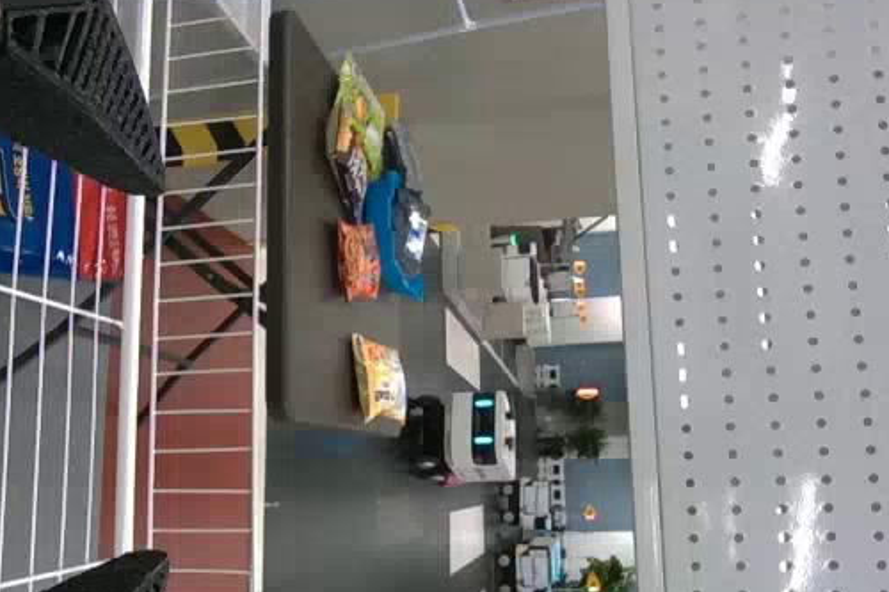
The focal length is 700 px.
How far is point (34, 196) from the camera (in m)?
0.465
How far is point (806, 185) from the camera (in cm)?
41.3
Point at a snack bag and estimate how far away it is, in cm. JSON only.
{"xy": [360, 267], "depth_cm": 146.8}
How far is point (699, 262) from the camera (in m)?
0.420
